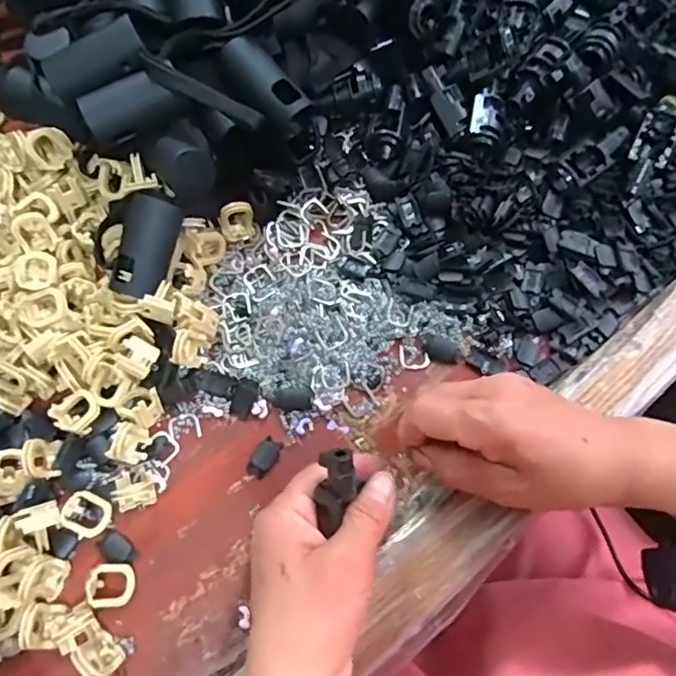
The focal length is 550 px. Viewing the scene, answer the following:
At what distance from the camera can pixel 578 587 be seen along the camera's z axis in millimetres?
377

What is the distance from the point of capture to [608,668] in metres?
0.31

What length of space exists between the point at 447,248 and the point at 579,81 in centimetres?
13.7

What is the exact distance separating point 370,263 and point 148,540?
219 mm

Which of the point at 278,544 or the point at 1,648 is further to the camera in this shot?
the point at 1,648

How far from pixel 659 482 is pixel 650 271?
0.17 meters

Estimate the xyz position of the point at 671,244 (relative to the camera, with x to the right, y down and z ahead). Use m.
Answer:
(0.223, -0.063, 0.368)

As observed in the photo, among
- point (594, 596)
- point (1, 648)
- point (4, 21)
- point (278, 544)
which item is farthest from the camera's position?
point (4, 21)

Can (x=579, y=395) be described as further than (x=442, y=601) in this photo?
Yes

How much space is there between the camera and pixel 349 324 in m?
0.35

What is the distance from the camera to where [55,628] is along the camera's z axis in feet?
0.97

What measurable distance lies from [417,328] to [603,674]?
221 millimetres

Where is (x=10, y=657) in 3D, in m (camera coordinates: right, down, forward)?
(-0.178, 0.174, 0.299)

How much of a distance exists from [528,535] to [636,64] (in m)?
0.36

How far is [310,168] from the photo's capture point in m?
0.38

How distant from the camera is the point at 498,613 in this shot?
0.37 m

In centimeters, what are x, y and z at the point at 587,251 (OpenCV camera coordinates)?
(16.3, -5.6, 36.0)

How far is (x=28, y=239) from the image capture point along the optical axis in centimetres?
34.9

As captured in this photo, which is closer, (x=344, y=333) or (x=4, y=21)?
(x=344, y=333)

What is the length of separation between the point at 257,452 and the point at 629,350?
0.24 m

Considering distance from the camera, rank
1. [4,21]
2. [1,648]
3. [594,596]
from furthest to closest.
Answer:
1. [4,21]
2. [594,596]
3. [1,648]

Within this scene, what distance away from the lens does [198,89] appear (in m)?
0.32

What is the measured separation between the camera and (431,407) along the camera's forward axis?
0.908 feet
